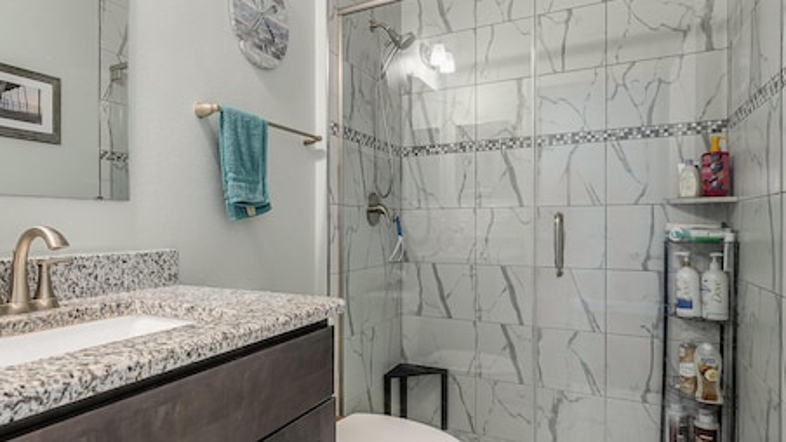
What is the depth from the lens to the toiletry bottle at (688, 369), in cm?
195.6
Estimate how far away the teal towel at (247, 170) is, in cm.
155.6
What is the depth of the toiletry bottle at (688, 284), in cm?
193.9
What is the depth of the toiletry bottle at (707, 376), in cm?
190.5
